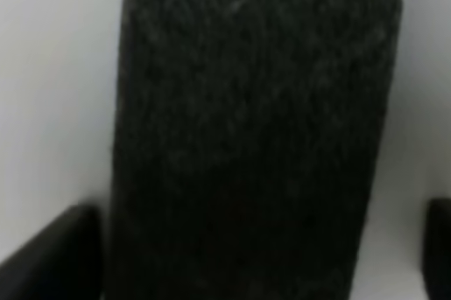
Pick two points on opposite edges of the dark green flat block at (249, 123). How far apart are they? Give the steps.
True size ≈ 5.6 cm
Opposite edges: (116, 114), (381, 132)
Size in pixels = √((381 − 116)² + (132 − 114)²) = 266 px
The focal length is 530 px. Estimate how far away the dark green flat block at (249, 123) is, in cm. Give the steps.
Depth = focal length × true size ÷ size in pixels = 530 × 5.6 ÷ 266 = 11.2 cm
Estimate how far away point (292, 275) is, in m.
0.119
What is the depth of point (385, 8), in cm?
10.5
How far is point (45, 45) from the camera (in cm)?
12.3
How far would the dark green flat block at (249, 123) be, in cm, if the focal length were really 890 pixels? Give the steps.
Depth = focal length × true size ÷ size in pixels = 890 × 5.6 ÷ 266 = 18.7 cm
